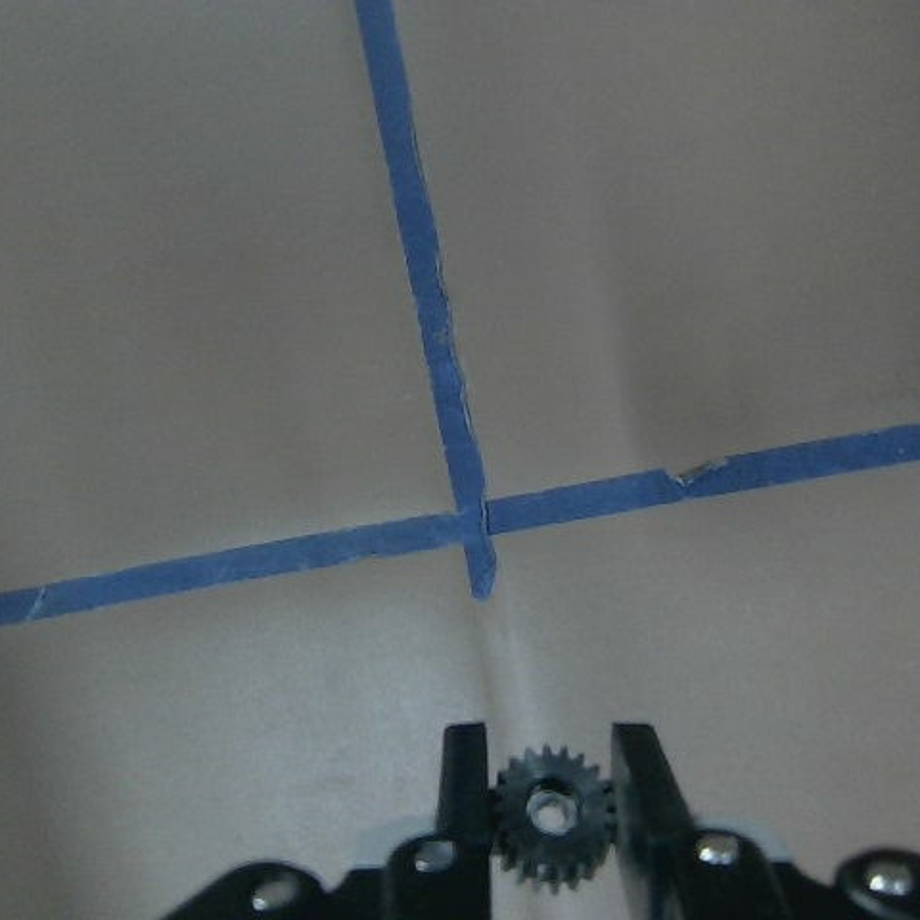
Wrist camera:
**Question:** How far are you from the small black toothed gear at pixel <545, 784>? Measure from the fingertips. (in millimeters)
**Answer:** About 5 millimeters.

